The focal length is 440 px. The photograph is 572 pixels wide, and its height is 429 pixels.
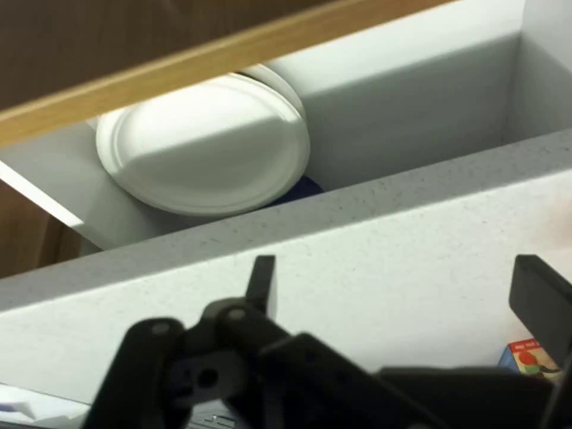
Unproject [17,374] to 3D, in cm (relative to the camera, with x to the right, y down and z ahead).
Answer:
(-23.4, 14.0, 39.3)

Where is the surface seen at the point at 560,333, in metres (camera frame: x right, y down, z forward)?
(0.081, 0.035, 0.126)

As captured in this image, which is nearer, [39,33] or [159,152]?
[39,33]

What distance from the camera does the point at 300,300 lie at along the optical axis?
338 mm

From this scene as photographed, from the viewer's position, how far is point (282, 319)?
366 millimetres

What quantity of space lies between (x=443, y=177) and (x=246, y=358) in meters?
0.201

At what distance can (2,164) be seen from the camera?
0.936 feet

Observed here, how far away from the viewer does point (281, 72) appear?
35.9cm

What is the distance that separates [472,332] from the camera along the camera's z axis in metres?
0.456

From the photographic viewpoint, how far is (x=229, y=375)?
0.384ft

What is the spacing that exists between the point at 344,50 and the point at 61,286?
10.65 inches

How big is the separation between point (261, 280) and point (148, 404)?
2.18 inches

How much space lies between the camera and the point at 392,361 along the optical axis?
1.704 feet

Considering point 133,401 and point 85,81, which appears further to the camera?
point 85,81

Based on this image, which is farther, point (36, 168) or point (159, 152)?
point (159, 152)

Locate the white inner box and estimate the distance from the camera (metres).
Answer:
(417, 101), 0.391 metres

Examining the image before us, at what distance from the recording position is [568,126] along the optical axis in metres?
0.304

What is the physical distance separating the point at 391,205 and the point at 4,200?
0.351m
